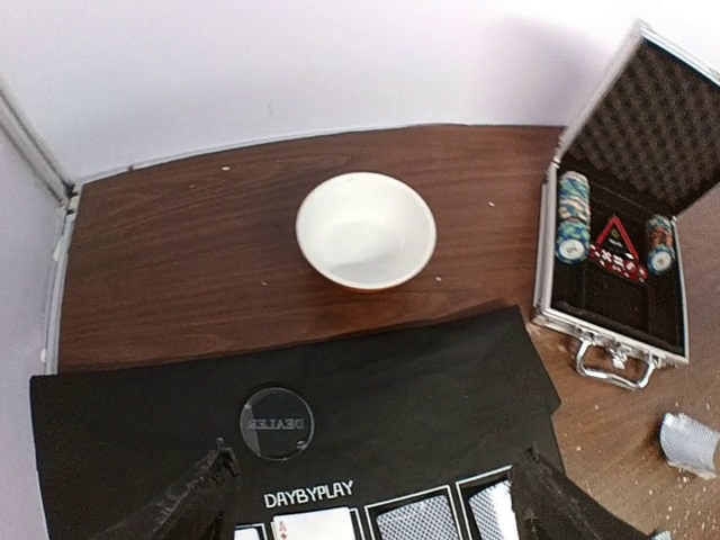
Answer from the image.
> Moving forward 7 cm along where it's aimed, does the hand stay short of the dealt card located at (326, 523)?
Yes.
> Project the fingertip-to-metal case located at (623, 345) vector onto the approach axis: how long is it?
Around 20.2 cm.
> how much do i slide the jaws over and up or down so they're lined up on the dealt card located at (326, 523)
Left 3.7 cm; down 19.4 cm.
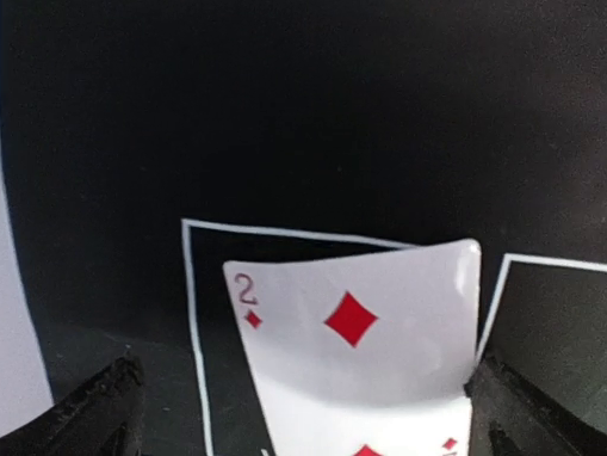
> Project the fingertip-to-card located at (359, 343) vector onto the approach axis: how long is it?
Around 0.5 cm.
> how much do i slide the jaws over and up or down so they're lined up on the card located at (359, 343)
Right 1.2 cm; up 1.1 cm.
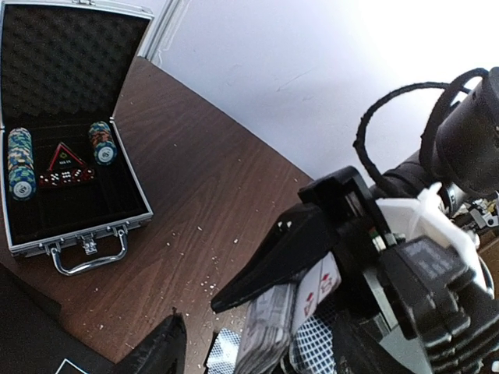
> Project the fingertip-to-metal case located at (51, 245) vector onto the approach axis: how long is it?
Around 12.6 cm.
